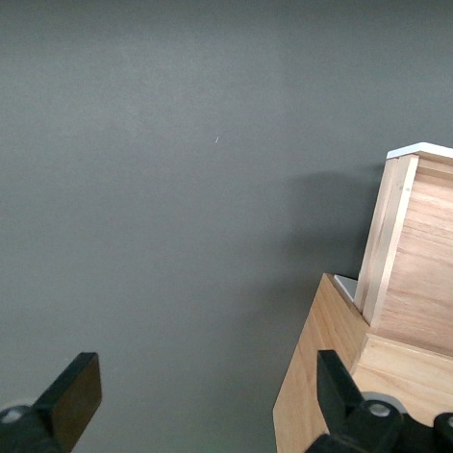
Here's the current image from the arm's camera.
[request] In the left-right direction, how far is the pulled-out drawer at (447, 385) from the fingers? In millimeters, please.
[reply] 226 millimeters to the right to line up with the pulled-out drawer at (447, 385).
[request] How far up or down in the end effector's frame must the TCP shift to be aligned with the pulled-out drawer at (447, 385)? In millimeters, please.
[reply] The up/down offset of the pulled-out drawer at (447, 385) from the tool axis, in the tool frame, is 107 millimeters down.
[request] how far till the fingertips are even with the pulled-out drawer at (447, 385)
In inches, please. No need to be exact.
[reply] Approximately 8 inches.
